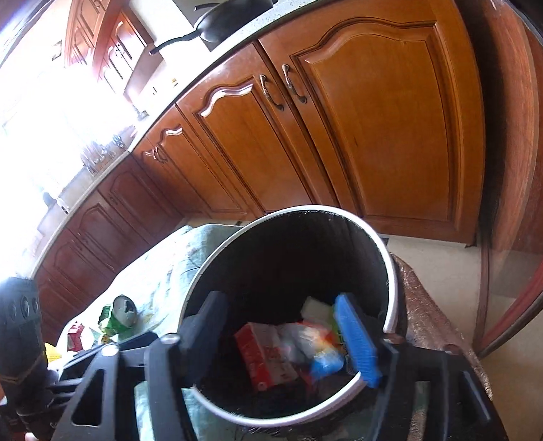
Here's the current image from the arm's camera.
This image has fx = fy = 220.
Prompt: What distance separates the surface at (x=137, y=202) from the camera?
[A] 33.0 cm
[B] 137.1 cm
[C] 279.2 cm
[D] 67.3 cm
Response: B

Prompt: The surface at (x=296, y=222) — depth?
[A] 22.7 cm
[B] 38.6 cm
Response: A

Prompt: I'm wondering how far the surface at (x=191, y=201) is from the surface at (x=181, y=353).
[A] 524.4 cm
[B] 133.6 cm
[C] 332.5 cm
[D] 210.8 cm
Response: B

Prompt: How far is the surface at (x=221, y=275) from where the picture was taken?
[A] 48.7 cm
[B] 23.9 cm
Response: B

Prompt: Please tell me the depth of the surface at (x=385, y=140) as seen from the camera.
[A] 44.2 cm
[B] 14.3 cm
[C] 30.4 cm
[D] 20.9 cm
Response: A

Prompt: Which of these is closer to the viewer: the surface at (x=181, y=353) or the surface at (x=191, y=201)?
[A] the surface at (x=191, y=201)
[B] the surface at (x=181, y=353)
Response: B

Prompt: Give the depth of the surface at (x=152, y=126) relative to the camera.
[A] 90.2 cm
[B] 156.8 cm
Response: A

